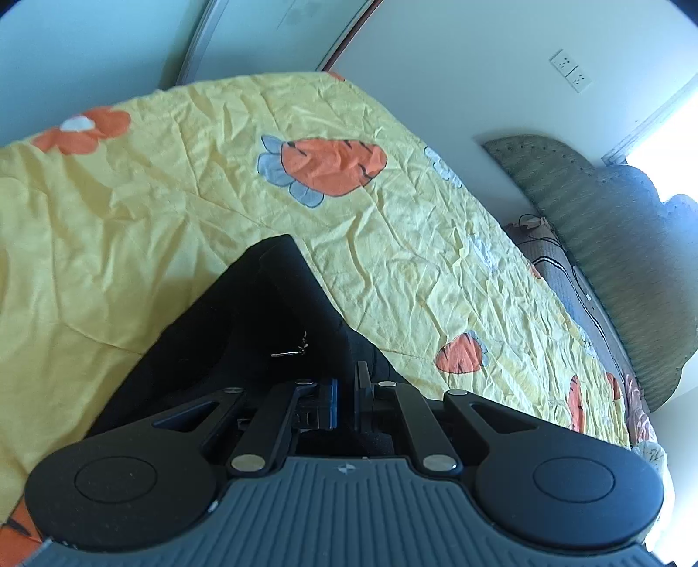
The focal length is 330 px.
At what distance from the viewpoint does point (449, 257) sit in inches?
16.63

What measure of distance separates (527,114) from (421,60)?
49.0 centimetres

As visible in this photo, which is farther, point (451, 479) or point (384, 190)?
point (384, 190)

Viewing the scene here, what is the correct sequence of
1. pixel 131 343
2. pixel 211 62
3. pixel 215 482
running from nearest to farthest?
pixel 215 482 < pixel 131 343 < pixel 211 62

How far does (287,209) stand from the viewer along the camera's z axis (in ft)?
0.931

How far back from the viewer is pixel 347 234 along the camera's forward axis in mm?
318

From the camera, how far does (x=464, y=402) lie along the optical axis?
0.283 feet

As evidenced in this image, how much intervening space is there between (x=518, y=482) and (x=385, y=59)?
1.513m

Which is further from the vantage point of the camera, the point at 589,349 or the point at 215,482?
the point at 589,349

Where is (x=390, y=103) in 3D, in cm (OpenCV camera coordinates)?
(20.2, -83.5, 125.1)

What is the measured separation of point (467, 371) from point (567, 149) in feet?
3.997

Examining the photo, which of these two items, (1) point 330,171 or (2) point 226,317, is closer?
(2) point 226,317

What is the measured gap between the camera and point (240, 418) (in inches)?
3.31

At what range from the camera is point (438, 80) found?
43.54 inches

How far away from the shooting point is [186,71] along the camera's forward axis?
61.7cm

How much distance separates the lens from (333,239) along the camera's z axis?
302 millimetres

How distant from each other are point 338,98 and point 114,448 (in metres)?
0.563

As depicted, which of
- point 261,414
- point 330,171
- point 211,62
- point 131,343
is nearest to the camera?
point 261,414

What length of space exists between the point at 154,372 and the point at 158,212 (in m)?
0.115

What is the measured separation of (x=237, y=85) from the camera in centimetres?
33.4

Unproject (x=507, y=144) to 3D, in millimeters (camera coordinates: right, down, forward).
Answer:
(666, -607, 1109)

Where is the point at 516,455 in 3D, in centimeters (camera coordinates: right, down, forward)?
(3.8, 3.6, 5.8)

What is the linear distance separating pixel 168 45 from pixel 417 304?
2.636ft
